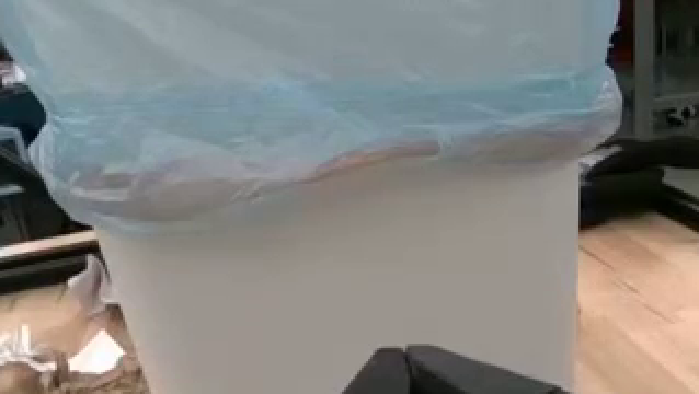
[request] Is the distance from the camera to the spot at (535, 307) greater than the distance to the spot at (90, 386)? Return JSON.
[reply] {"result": false}
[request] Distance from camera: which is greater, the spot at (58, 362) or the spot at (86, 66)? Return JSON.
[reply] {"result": "spot at (58, 362)"}
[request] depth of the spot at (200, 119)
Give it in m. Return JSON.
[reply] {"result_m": 0.233}
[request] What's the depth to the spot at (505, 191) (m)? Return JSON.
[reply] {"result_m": 0.253}
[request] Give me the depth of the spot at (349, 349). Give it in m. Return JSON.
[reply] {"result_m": 0.269}
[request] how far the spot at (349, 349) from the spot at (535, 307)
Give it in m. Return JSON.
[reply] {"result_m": 0.075}
